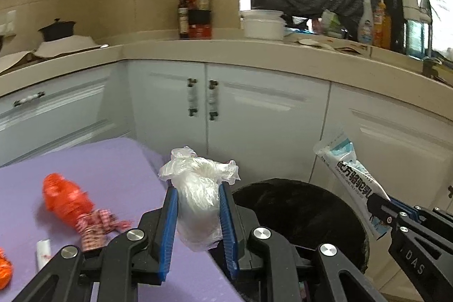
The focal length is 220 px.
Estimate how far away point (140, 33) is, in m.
0.893
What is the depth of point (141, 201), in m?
0.270
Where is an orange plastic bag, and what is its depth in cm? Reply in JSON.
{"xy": [64, 197], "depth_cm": 20.7}
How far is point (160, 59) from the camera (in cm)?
68.4
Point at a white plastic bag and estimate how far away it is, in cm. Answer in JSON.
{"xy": [195, 177], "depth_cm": 12.7}
